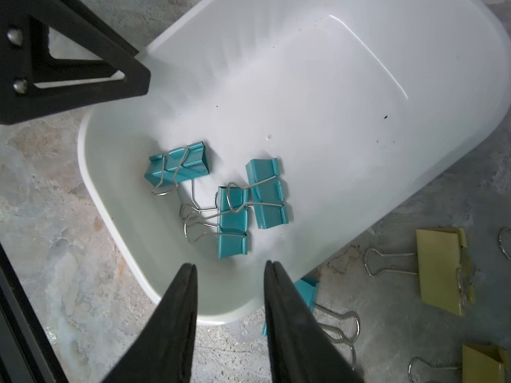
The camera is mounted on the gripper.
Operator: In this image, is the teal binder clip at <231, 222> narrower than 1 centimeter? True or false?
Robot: False.
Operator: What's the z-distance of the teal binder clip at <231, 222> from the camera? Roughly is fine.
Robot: Estimated at 18 centimeters.
